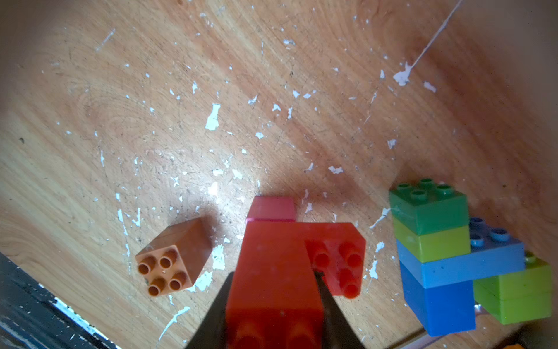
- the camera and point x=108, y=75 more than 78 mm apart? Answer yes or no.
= yes
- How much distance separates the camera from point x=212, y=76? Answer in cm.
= 14.2
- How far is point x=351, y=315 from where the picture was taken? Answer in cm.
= 18.1
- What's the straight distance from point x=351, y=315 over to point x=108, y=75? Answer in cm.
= 27.3
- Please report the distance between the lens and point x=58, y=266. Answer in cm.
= 17.9
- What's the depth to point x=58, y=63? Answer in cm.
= 14.3
